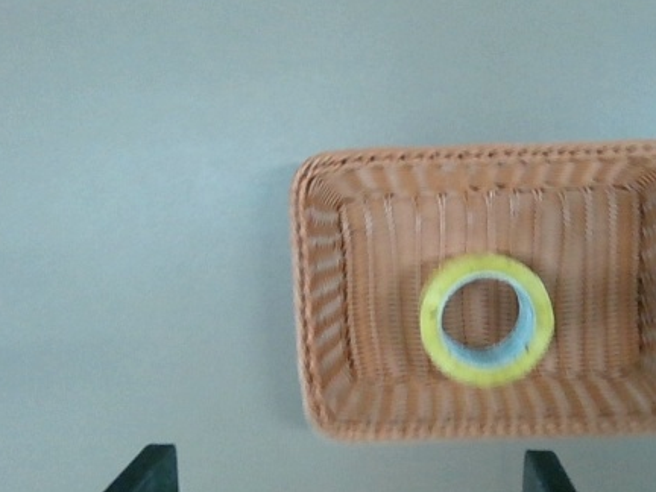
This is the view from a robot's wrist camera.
Query: If the image were rotated a full 360 degrees, which side would the tape @ (494, 366) be on, left or right?
Result: Right.
Query: Moving sideways at a steady speed, the brown basket @ (608, 222) would exit the picture slowest by heading which way, left or right?
Result: Left.
Query: To reach the tape @ (494, 366) from the image centre, should the gripper move away from or towards the image's left edge?
Result: Away from.
Query: To set a sponge in the opposite half of the image from the part of the brown basket @ (608, 222), should the robot put it in the left or right half?
Result: Left.
